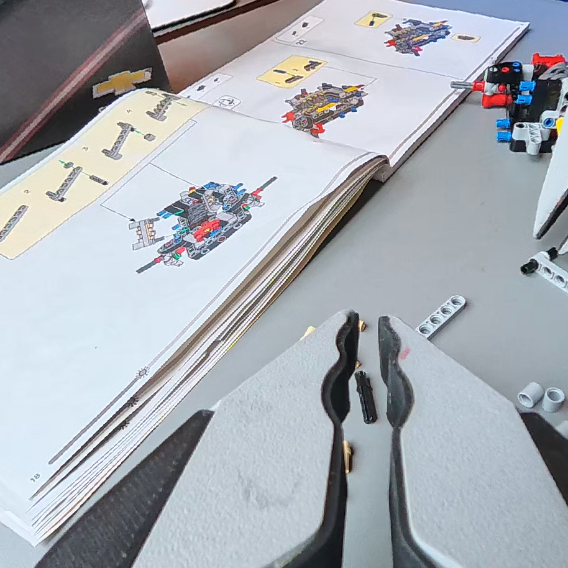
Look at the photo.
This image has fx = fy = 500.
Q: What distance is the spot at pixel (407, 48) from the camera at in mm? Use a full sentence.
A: The spot at pixel (407, 48) sits 447 millimetres from the camera.
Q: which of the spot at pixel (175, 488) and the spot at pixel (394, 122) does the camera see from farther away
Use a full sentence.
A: In this photo, of the spot at pixel (175, 488) and the spot at pixel (394, 122), the more distant one is the spot at pixel (394, 122).
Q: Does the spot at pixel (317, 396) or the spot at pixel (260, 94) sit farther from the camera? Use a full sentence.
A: Between the spot at pixel (317, 396) and the spot at pixel (260, 94), the greater distance from the camera belongs to the spot at pixel (260, 94).
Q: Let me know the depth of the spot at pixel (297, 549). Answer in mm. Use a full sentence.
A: The spot at pixel (297, 549) appears at a camera distance of 65 millimetres.
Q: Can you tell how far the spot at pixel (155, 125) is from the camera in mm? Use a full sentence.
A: The depth at the spot at pixel (155, 125) is 369 millimetres.
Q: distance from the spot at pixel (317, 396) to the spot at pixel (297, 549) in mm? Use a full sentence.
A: The actual distance between the spot at pixel (317, 396) and the spot at pixel (297, 549) is close to 35 millimetres.
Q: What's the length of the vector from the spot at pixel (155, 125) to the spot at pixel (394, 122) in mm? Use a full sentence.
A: The direct distance between the spot at pixel (155, 125) and the spot at pixel (394, 122) works out to 158 millimetres.
